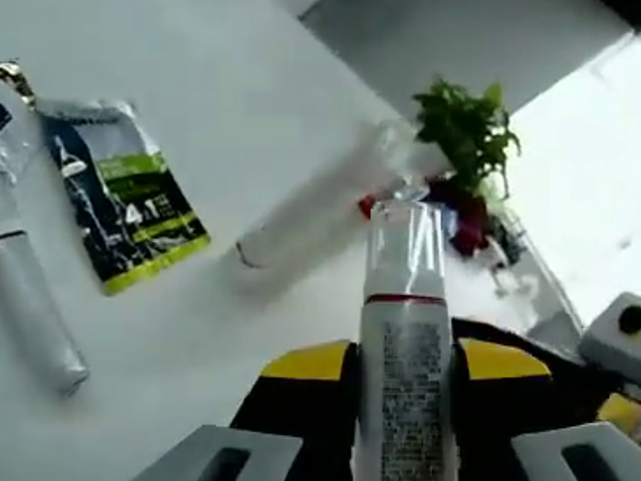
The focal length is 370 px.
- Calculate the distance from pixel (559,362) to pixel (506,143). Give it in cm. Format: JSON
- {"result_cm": 89}
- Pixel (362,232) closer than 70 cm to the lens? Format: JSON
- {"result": true}
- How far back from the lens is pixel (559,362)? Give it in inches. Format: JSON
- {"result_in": 8}
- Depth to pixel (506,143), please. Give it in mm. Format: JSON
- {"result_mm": 932}
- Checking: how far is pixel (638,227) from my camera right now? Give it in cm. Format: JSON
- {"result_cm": 164}
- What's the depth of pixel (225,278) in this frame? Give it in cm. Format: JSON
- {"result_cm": 31}
